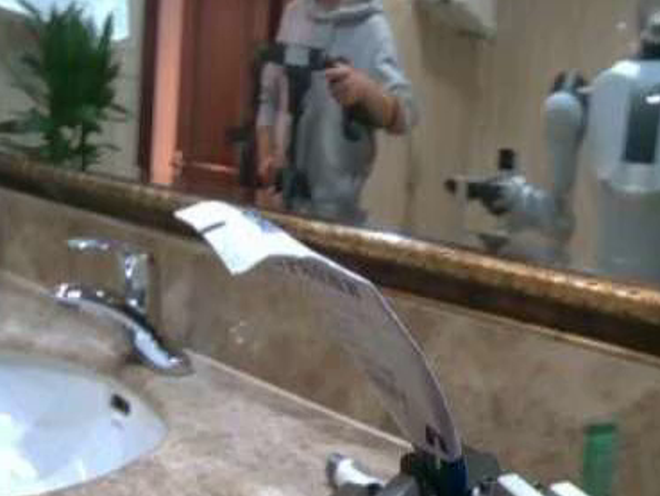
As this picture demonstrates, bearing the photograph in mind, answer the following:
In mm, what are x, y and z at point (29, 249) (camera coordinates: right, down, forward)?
(-573, 5, 1225)

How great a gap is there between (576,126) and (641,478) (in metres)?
0.995

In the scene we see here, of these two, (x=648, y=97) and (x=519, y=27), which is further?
(x=519, y=27)

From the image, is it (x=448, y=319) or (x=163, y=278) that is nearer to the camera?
(x=448, y=319)

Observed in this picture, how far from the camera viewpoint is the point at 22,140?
1538mm

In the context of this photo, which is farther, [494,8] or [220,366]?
[494,8]

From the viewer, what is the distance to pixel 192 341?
90.6cm

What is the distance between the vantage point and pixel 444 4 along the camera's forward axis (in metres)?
2.679

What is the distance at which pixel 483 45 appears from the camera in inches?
126.01

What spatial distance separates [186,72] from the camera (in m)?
2.914

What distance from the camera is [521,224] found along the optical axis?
1.290 meters

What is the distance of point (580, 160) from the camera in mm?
1374

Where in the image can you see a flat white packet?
(322, 308)

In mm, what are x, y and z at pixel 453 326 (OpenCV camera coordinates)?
(136, 65, 629)

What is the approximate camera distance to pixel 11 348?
2.951 feet

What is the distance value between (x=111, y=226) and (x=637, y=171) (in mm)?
1054

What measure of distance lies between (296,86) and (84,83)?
633 millimetres

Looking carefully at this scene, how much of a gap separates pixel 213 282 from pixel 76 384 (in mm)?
210
